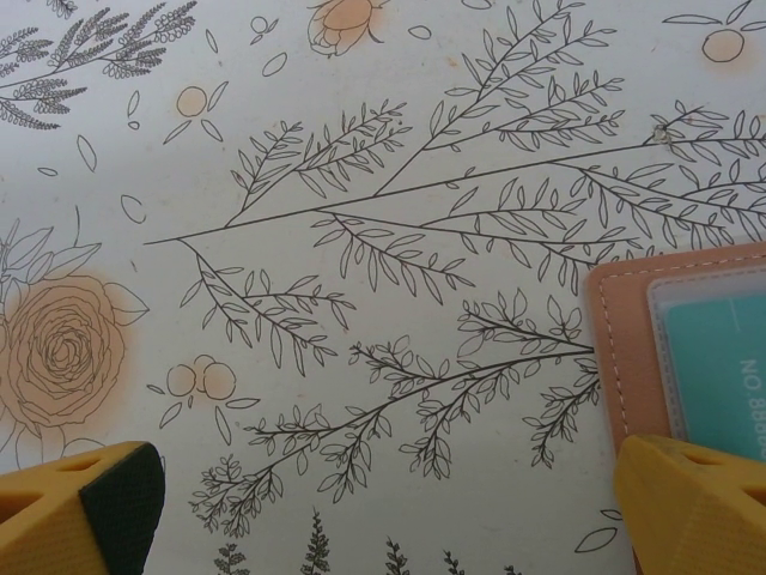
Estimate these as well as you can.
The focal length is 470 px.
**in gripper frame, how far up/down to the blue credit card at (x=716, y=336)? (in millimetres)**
22mm up

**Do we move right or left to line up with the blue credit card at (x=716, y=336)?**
right

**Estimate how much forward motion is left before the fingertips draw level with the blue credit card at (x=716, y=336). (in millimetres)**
about 13mm

